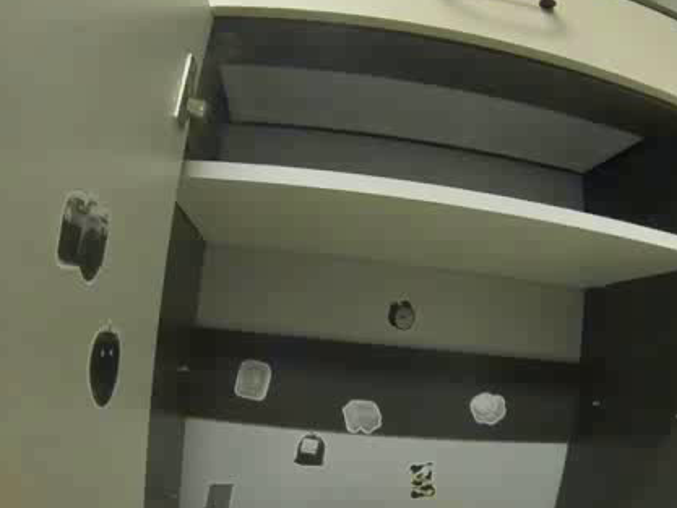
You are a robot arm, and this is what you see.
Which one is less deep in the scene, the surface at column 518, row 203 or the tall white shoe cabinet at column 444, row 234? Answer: I'd say the surface at column 518, row 203.
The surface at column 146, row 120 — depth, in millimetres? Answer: Its depth is about 281 mm.
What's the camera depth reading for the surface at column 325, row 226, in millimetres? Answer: About 470 mm from the camera.
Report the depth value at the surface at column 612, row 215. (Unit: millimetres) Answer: It's about 600 mm away.
